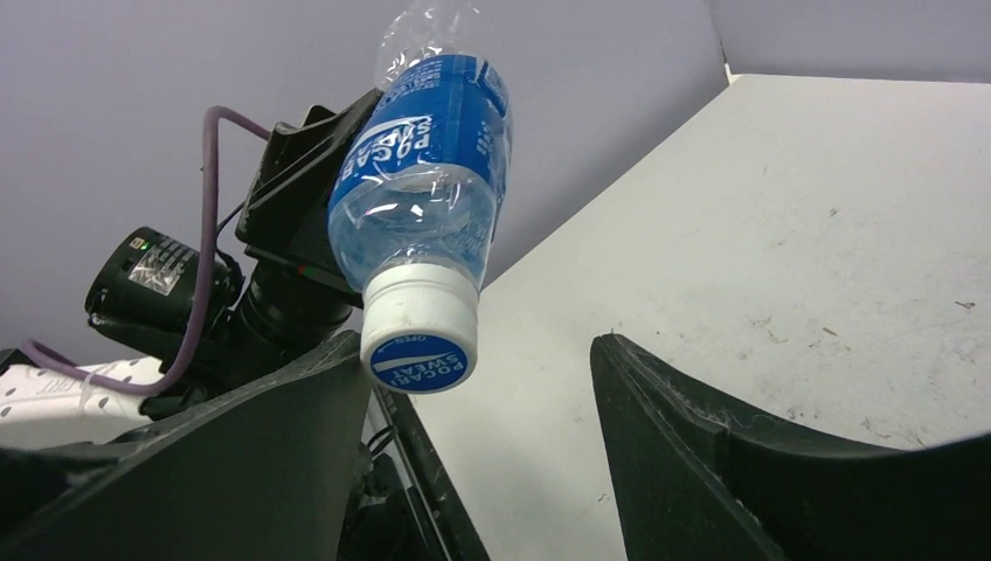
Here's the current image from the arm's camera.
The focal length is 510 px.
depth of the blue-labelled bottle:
0.14 meters
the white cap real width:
0.03 meters
